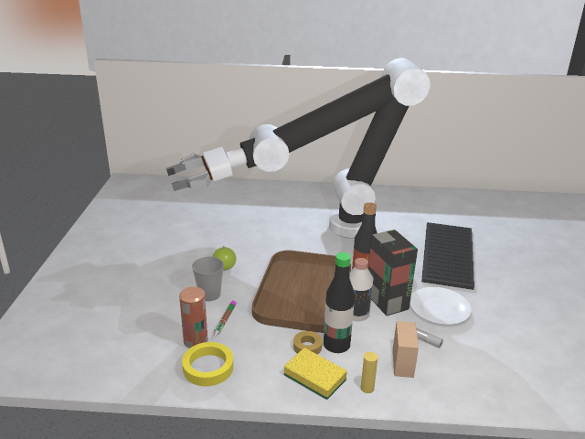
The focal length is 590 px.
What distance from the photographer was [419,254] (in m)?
1.633

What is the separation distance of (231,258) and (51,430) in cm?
105.4

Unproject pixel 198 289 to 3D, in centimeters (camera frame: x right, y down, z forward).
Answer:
(-19.8, 14.8, 124.8)

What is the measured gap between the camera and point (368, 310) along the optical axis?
1.376 m

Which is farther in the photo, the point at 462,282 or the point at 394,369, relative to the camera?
the point at 462,282

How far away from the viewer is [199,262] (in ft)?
4.712

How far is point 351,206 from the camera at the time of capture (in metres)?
1.657

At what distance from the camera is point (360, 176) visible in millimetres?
1638

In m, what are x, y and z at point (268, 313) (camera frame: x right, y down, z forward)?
(-0.057, 0.221, 1.391)

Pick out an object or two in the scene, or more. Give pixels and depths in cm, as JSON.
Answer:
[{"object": "keyboard", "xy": [448, 256], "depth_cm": 160.2}, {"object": "box", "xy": [392, 271], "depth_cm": 133.2}, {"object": "sponge", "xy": [315, 373], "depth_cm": 118.8}]

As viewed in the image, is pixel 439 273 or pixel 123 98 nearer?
pixel 439 273

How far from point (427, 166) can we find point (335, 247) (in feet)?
1.712

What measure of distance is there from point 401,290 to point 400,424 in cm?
33.8

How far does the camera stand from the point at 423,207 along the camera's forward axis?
1878 millimetres

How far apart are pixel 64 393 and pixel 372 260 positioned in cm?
72.7

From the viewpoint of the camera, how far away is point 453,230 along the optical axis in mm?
1722

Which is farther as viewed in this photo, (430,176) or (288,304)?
(430,176)

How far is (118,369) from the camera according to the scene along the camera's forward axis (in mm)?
1226
